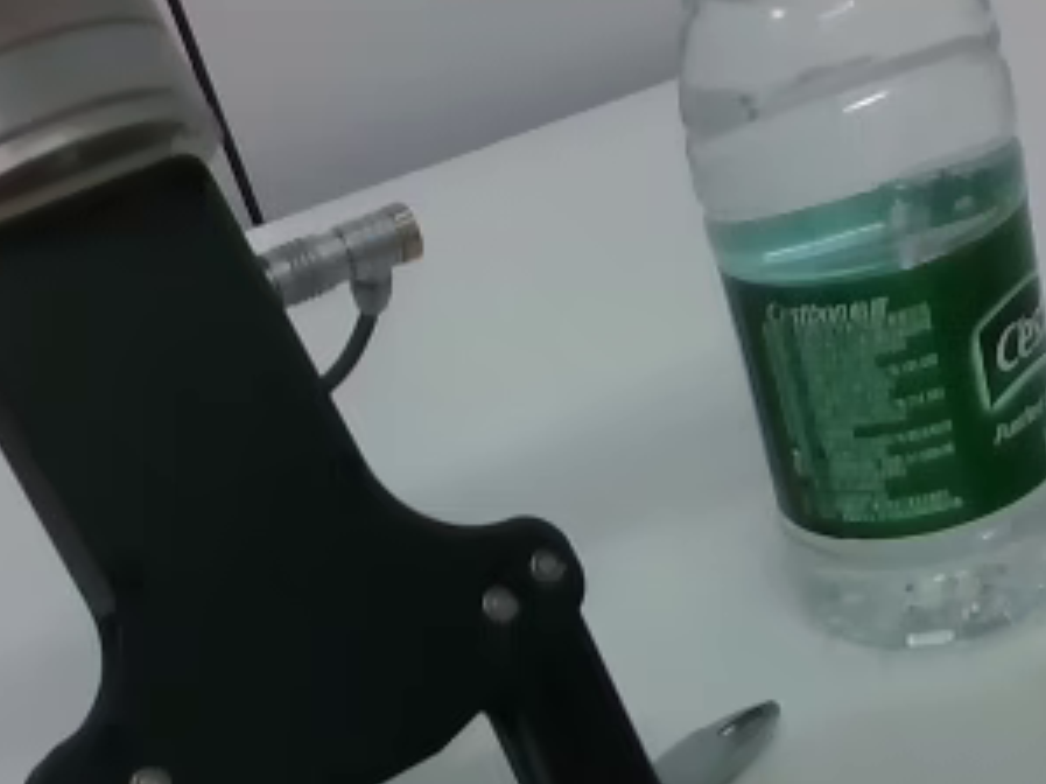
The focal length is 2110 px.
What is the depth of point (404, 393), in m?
0.612
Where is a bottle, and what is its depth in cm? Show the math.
Position in the image: (844, 85)
Edge pixels: (720, 261), (1028, 213)
Size in pixels = sqrt((1028 - 720)^2 + (261 - 213)^2) = 312 px
Physical size ≈ 5.7 cm
Distance = focal length * physical size / size in pixels = 2110 * 5.7 / 312 = 38.5 cm
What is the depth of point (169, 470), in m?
0.279
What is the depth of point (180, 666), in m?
0.280
